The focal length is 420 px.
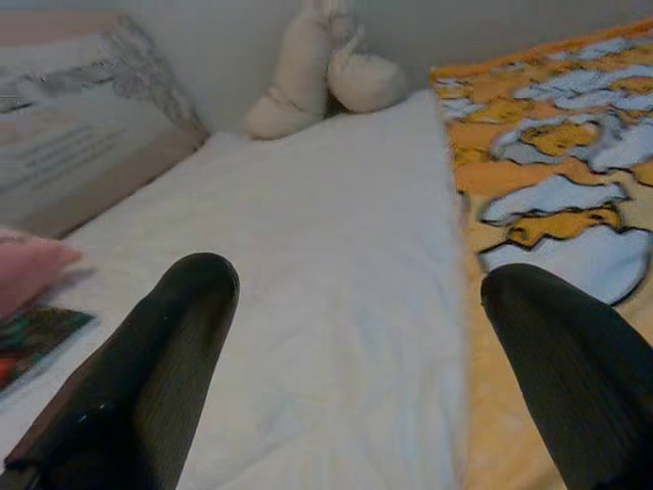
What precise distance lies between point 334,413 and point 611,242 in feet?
0.894

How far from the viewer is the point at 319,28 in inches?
41.38

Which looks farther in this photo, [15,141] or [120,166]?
[120,166]

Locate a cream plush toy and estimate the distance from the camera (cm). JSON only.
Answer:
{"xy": [321, 67], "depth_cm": 108.7}

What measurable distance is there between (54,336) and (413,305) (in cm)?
42.9

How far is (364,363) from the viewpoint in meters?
0.335

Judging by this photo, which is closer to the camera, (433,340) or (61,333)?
(433,340)

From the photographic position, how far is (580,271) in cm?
34.1

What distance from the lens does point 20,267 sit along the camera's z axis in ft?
1.853

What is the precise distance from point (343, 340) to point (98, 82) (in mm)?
1022

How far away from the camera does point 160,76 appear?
1248 mm

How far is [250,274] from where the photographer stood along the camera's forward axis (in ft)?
1.711

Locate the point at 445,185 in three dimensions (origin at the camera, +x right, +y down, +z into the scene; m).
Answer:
(0.161, -0.087, 0.583)

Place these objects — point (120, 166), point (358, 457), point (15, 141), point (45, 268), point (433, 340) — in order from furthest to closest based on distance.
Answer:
point (120, 166)
point (15, 141)
point (45, 268)
point (433, 340)
point (358, 457)

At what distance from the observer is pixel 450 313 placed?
358mm

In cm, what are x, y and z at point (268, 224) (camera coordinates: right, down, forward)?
(-9.5, -3.6, 64.2)

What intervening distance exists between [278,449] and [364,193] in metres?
0.427

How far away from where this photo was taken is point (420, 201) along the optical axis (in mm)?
563

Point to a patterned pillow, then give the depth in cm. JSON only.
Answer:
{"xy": [86, 113], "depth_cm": 97.3}
